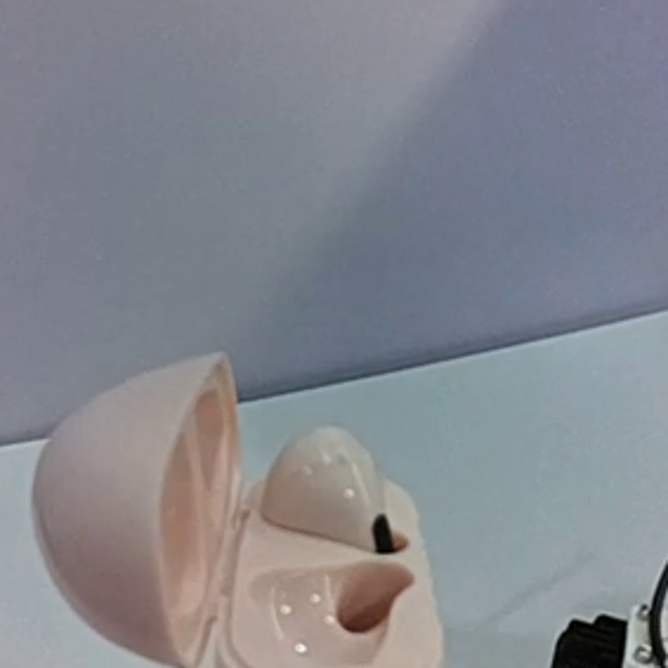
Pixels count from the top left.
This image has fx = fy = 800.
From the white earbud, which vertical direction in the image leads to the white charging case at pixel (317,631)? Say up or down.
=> Down.
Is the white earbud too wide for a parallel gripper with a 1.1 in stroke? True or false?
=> False.
